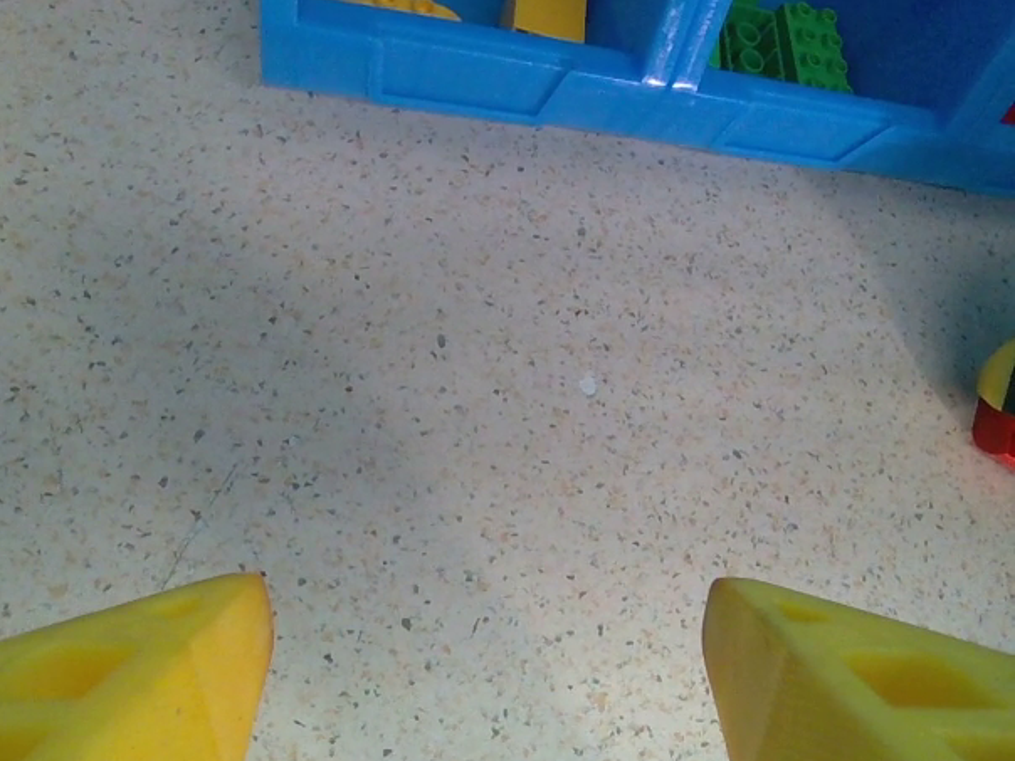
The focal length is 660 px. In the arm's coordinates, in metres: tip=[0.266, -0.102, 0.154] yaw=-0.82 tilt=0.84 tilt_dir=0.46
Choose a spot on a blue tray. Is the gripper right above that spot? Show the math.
Blue tray: at (931, 74)
Where the gripper would land: (362, 599)
Gap right in the picture ≈ 0.235 m
Gap up in the picture ≈ 0.225 m
Picture right, in the arm's axes = (cos(yaw), sin(yaw)) = (cos(-0.82), sin(-0.82)) = (0.682, -0.731)
Picture up, in the arm's axes = (-sin(yaw), cos(yaw)) = (0.731, 0.682)
Move = gap right × picture right + gap up × picture up = 0.235 × (0.682, -0.731) + 0.225 × (0.731, 0.682) = (0.325, -0.018) m
Target = tip + move = (0.266, -0.102) + (0.325, -0.018) = (0.591, -0.120) m
Length of the move = √(0.325² + (-0.018)²) = 0.325 m
Lined up (within 0.02 m)? 0.325 ≥ 0.02, so no
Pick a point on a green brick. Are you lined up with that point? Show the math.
Green brick: at (810, 44)
Where the gripper would land: (362, 599)
Gap right in the picture ≈ 0.209 m
Gap up in the picture ≈ 0.270 m
Picture right, in the arm's axes = (cos(yaw), sin(yaw)) = (cos(-0.82), sin(-0.82)) = (0.682, -0.731)
Picture up, in the arm's axes = (-sin(yaw), cos(yaw)) = (0.731, 0.682)
Move = gap right × picture right + gap up × picture up = 0.209 × (0.682, -0.731) + 0.270 × (0.731, 0.682) = (0.340, 0.031) m
Target = tip + move = (0.266, -0.102) + (0.340, 0.031) = (0.606, -0.071) m
Length of the move = √(0.340² + 0.031²) = 0.341 m
Lined up (within 0.02 m)? 0.341 ≥ 0.02, so no
